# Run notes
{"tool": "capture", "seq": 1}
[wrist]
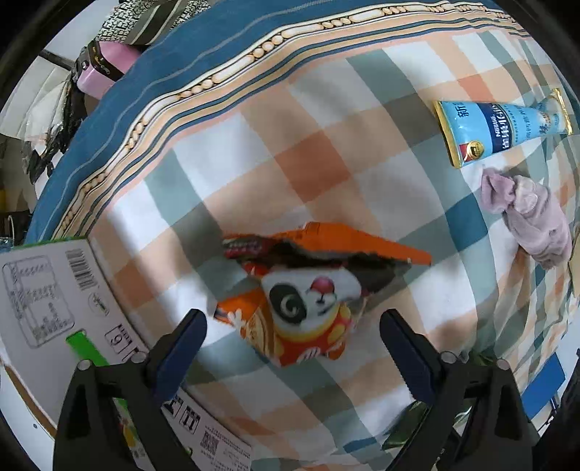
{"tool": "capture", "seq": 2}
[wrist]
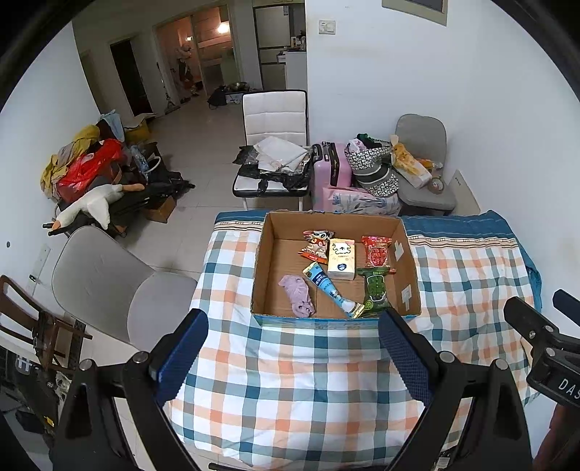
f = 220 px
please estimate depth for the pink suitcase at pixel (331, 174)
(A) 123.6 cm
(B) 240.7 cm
A
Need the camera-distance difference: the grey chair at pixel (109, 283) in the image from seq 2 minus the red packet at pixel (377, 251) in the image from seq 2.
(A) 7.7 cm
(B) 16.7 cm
B
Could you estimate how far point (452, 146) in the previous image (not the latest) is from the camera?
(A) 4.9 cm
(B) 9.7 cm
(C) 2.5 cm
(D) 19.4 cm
B
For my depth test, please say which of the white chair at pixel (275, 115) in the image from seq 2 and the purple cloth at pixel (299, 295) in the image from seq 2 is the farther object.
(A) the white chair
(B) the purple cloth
A
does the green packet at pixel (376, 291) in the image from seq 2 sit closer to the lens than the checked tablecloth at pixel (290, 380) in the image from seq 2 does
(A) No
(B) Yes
A
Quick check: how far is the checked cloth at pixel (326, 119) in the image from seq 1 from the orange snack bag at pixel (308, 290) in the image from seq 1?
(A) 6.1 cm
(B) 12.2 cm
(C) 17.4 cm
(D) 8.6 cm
D
